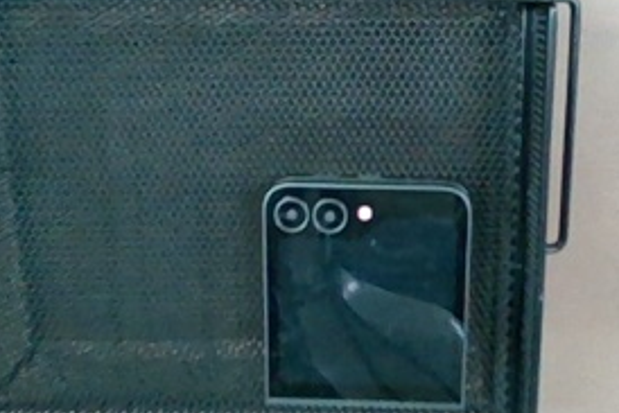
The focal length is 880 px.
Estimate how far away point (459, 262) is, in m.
0.303
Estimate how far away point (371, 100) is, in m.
0.425
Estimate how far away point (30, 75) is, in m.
0.422
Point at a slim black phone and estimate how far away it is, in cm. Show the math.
Location: (367, 258)
Edge pixels: (362, 402), (368, 181)
Span in pixels = sqrt((368 - 362)^2 + (402 - 181)^2) = 221 px
True span: about 8.2 cm
Depth = focal length * true span / span in pixels = 880 * 8.2 / 221 = 32.7 cm
